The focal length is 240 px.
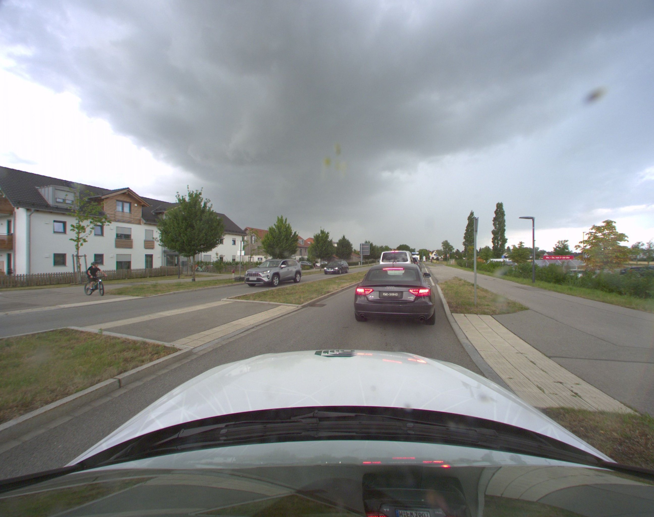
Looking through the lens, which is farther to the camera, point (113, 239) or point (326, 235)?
point (326, 235)

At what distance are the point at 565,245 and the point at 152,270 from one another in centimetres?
8715

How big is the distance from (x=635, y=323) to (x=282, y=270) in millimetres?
13735

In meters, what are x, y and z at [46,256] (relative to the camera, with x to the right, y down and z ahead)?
(-24.54, -0.09, 21.05)

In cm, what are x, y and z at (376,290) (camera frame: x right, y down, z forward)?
(95, 71, 520)

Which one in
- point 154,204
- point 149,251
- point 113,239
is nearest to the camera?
point 113,239

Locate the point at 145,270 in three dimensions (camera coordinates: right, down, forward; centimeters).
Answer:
(-1885, 130, 2476)

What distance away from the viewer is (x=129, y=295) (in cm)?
1135

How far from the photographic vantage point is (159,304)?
888 centimetres

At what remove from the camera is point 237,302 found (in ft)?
28.8

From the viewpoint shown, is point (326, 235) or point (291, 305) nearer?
point (291, 305)

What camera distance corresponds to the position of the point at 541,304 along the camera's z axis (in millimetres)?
7604

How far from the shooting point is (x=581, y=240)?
59.3 ft

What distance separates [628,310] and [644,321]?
1885mm

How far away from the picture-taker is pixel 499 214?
222ft

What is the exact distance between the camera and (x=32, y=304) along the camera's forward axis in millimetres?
9379

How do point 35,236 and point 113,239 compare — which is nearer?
point 35,236

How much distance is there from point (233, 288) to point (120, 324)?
7.99 m

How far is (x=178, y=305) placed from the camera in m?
8.56

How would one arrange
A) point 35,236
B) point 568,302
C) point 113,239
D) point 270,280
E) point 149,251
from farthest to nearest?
point 149,251, point 113,239, point 35,236, point 270,280, point 568,302

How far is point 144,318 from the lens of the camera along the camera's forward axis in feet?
21.1

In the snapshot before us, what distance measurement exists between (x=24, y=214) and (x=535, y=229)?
19.6m

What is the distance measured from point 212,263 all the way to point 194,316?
1134 inches
